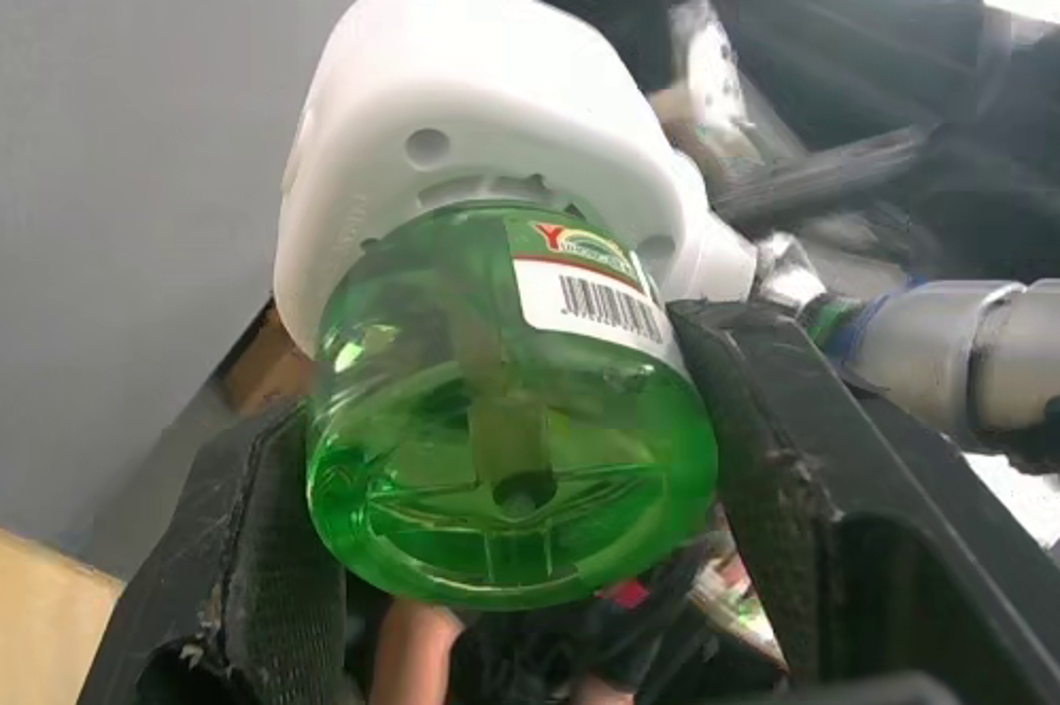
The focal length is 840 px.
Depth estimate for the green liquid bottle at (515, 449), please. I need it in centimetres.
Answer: 8.4 cm
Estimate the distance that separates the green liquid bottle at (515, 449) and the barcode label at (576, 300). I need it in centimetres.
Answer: 1.6 cm
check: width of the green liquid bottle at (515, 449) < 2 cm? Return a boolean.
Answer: False
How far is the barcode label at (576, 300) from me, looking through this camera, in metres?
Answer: 0.082 m
